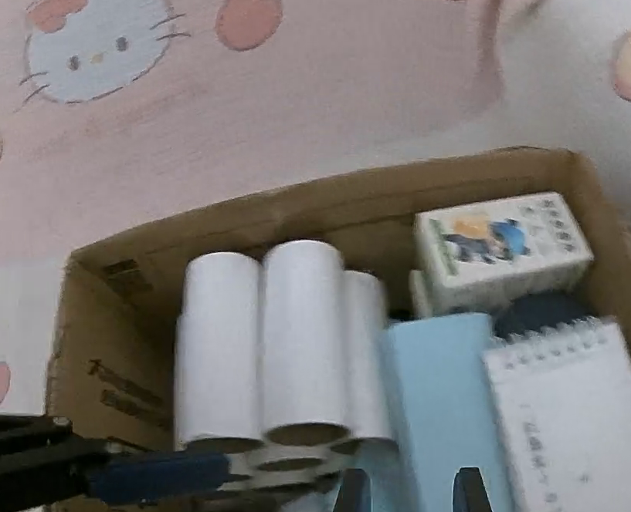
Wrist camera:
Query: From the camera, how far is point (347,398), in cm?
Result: 22.7 centimeters
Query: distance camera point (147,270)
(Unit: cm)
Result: 27.6 centimeters
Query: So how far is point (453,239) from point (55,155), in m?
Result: 0.531 meters
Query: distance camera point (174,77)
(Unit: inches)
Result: 19.5 inches
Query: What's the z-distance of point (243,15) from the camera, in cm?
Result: 44.7 centimeters
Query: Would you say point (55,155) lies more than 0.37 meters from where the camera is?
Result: yes
